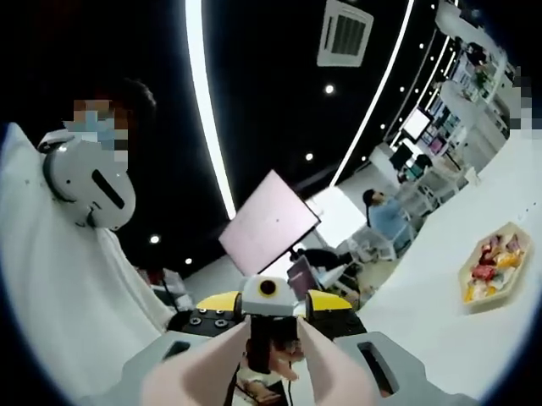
Camera-wise, pixel [412, 172] or pixel [269, 304], which is closer? Tell me briefly.
Answer:
Pixel [269, 304].
Camera-wise, pixel [194, 283] or pixel [190, 300], which is closer? Tell me briefly.
Answer:
Pixel [190, 300].
Camera-wise, pixel [349, 291] or pixel [274, 286], which is closer? Tell me briefly.
Answer:
Pixel [274, 286].
What's the camera's distance to pixel [397, 161]? Tell me briefly.
Answer:
About 3.12 m.
Let me check the distance from pixel [190, 300] to pixel [194, 283]. Tell me briefly.
Answer:
About 1.44 m, straight-line.
